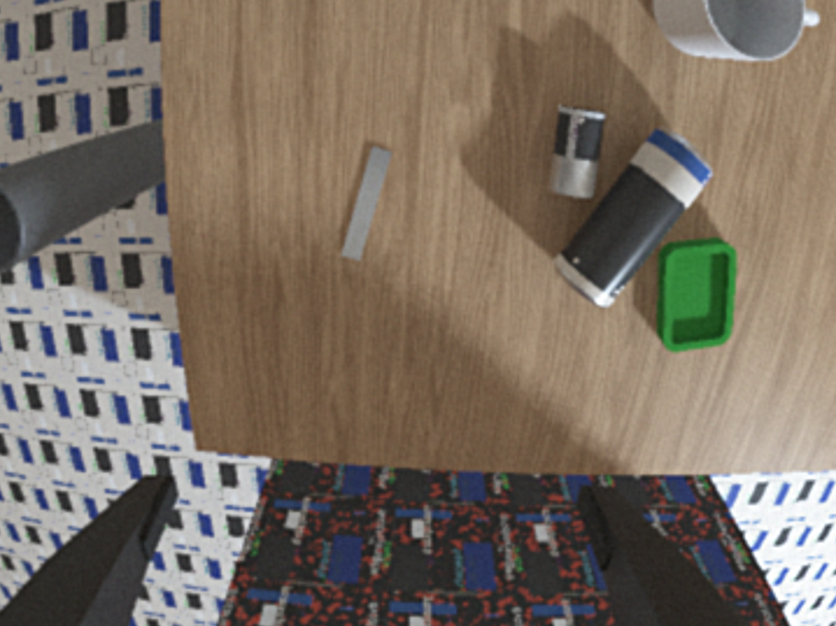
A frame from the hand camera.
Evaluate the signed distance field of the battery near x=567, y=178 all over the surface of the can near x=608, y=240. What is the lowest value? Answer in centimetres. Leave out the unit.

0.7

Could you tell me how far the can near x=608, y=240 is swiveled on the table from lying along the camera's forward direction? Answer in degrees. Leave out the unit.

34

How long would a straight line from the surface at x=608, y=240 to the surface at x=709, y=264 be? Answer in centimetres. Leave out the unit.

11.6

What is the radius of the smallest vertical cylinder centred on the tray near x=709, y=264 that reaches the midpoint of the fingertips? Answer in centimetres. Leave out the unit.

25.0

